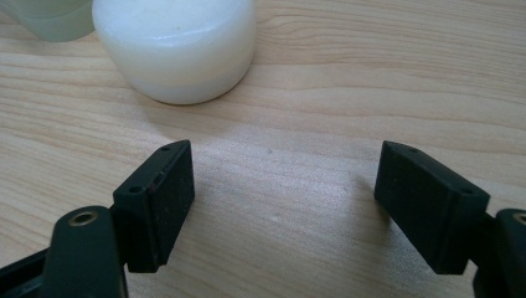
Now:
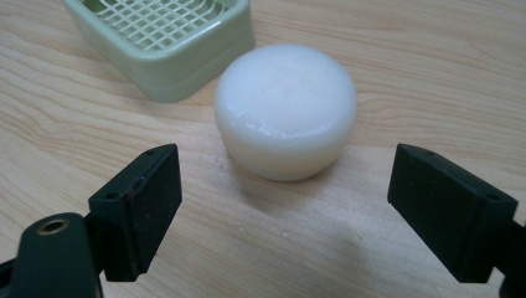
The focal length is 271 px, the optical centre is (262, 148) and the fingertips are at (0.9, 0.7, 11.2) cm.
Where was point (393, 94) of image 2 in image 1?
[309, 16]
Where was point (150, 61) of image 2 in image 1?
out of view
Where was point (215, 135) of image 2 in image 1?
[113, 69]
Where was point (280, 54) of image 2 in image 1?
out of view
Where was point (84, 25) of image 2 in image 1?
out of view
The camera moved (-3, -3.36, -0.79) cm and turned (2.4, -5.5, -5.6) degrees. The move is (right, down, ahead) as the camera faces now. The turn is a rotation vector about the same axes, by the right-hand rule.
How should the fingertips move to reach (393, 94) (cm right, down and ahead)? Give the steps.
Same point in image 1: (309, 16)
Lens distortion: small
With the camera's turn undone = (309, 16) rotated by (-2.4, 5.5, 5.6) degrees = (347, 33)
Parallax in y = 33 - 94 = -61 px
Pixels from centre = 33 - 148 = -115 px
Depth = (focal length * move down - pixels from centre * move ahead) / parallax = (271 * (-3.36) - (-115) * (-0.79)) / (-61) = (-910.56 - 90.85) / (-61) = -1001.41 / (-61) = 16.4 cm
Right of the camera = (x - centre x) * depth / focal length = (393 - 262) * 16.4 / 271 = 7.9 cm
Down from the camera = (y - centre y) * depth / focal length = (94 - 148) * 16.4 / 271 = -3.3 cm
From the fingertips = (right, down, depth) - fingertips = (7.9, -3.3, 16.4) - (0.9, 0.7, 11.2) = (7.0, -4.0, 5.2) cm
Is that point where the fingertips would close? no
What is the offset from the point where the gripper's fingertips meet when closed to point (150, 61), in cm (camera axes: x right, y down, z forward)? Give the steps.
Same point in image 1: out of view, so can't triangulate
Depth ~ 14.2 cm
Right of the camera = (x - centre x) * depth / focal length = (150 - 262) * 14.2 / 271 = -5.9 cm
Down from the camera = (y - centre y) * depth / focal length = (61 - 148) * 14.2 / 271 = -4.6 cm
From the fingertips = (right, down, depth) - fingertips = (-5.9, -4.6, 14.2) - (0.9, 0.7, 11.2) = (-6.8, -5.3, 3.0) cm
Is that point where the fingertips would close? no
